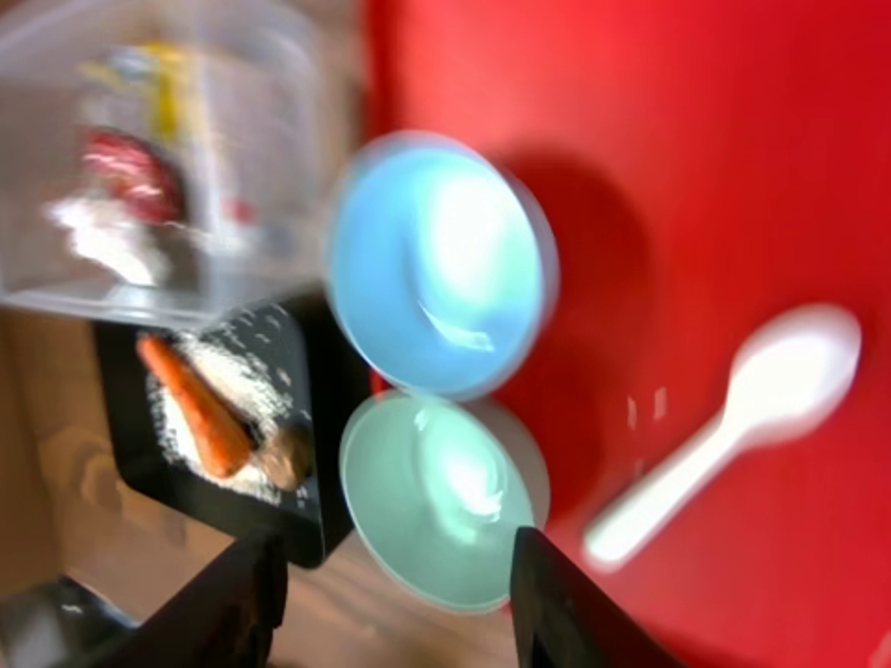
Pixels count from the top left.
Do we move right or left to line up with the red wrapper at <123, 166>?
left
